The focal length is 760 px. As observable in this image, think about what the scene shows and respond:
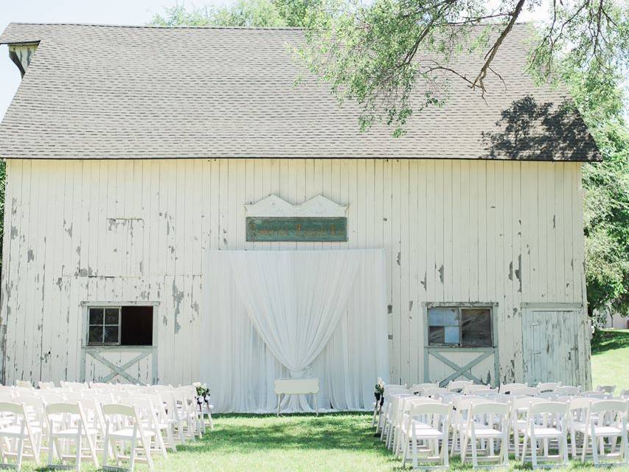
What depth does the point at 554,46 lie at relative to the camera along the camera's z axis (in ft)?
55.3

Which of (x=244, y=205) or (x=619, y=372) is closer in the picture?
(x=244, y=205)

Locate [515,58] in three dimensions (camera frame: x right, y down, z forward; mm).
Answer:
(5394, -4753, 20452)

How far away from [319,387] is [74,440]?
6787 mm

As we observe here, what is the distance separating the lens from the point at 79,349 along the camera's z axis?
55.0ft

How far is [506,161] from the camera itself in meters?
17.5

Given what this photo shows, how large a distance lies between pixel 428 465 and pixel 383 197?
8503mm

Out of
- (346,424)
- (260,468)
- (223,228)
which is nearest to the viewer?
(260,468)

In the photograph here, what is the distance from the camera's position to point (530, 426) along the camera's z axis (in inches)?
390

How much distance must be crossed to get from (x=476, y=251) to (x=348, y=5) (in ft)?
20.4

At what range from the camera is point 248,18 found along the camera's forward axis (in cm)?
3587

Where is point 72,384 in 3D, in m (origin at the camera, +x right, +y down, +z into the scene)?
(-4.18, 2.57, 13.11)

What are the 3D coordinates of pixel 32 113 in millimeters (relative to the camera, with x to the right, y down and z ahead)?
(-6705, -2922, 18036)

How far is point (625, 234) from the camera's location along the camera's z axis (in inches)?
1182

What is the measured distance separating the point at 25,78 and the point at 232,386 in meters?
9.37

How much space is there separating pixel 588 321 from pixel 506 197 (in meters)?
3.37

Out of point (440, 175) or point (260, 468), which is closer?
point (260, 468)

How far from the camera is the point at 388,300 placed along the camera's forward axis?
1711 centimetres

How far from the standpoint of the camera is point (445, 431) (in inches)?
385

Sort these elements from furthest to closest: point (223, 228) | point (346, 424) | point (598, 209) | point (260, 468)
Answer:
point (598, 209)
point (223, 228)
point (346, 424)
point (260, 468)

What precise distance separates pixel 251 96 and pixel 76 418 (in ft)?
33.2

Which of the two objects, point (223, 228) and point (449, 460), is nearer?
point (449, 460)

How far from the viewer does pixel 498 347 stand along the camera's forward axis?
56.0ft
